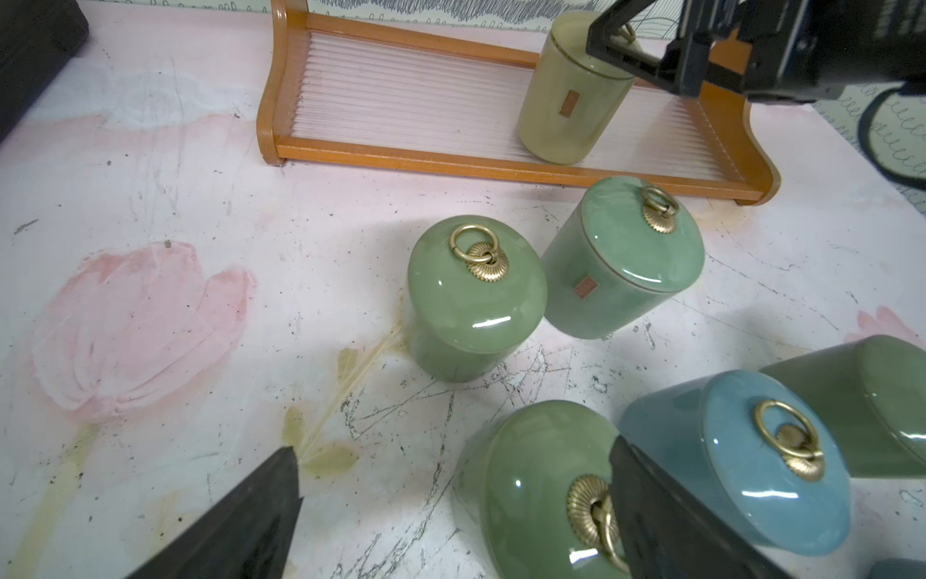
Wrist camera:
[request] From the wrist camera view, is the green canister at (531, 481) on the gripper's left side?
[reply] No
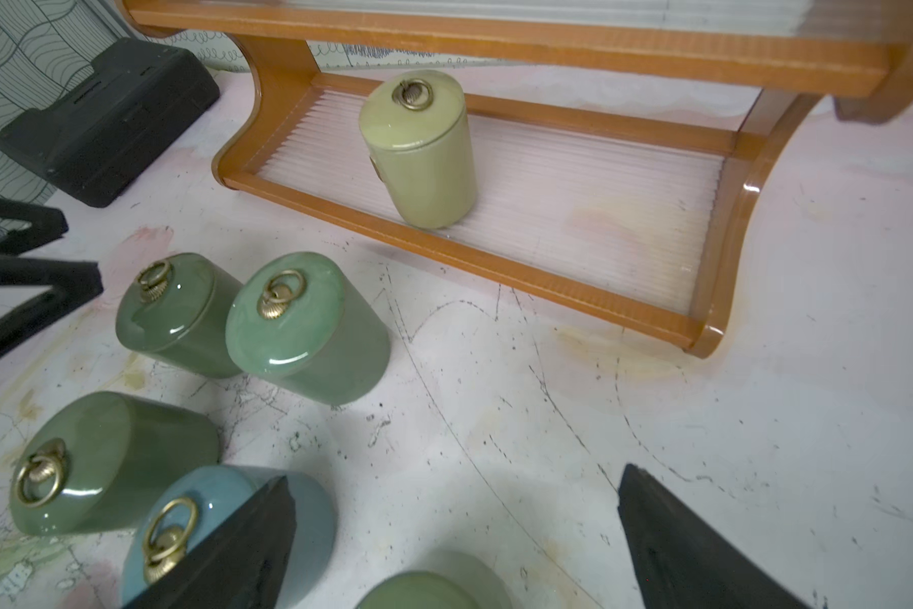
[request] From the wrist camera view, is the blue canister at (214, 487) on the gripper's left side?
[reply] Yes
